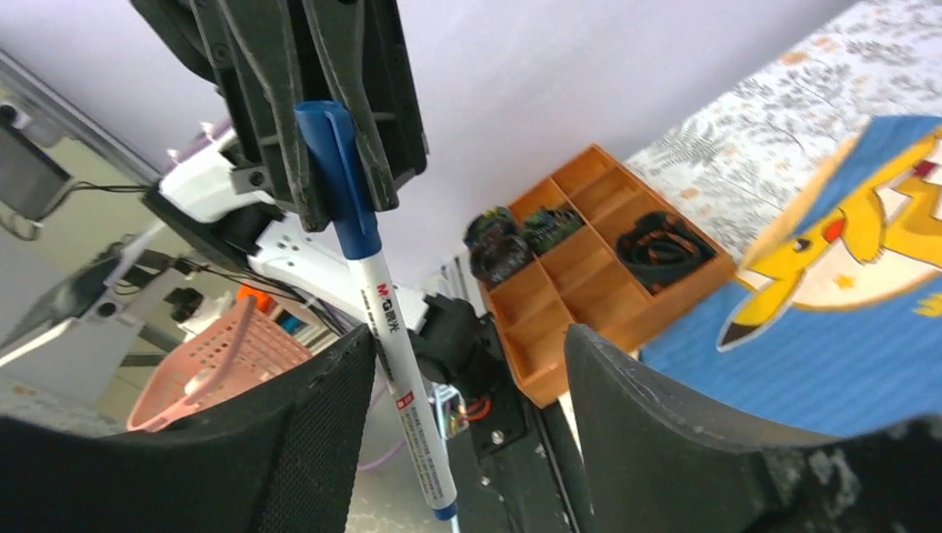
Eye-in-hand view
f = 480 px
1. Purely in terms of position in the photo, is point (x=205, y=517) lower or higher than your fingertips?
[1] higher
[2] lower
[2] lower
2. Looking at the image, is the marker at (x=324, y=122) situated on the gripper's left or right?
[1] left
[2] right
[1] left
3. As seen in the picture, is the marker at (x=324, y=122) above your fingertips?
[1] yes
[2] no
[1] yes
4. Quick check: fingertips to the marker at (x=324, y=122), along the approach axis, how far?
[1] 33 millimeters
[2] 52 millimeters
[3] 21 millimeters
[3] 21 millimeters
